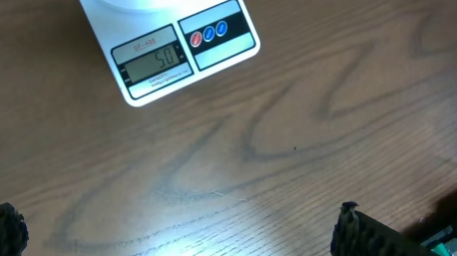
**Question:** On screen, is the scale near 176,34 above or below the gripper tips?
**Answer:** above

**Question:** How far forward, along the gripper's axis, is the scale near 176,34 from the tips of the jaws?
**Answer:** 25.5 centimeters

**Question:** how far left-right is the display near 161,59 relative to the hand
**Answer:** left: 2.1 centimeters

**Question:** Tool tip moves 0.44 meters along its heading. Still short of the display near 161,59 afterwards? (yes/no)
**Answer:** no

